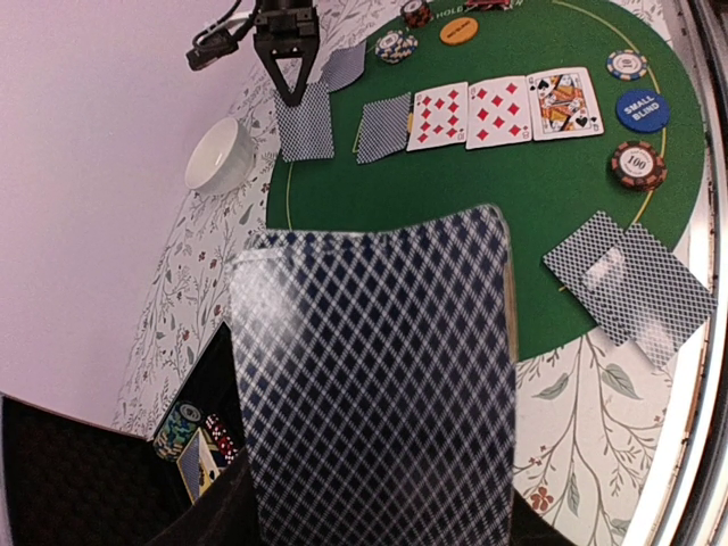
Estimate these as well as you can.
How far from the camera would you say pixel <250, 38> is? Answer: approximately 67.3 centimetres
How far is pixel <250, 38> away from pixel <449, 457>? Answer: approximately 82.7 centimetres
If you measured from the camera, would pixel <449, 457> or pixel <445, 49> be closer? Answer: pixel <449, 457>
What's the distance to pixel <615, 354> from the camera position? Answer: approximately 21.4 centimetres
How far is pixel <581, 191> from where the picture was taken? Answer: approximately 26.0 centimetres
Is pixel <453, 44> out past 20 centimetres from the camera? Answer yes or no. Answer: yes
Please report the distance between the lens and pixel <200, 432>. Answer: approximately 37.3 centimetres
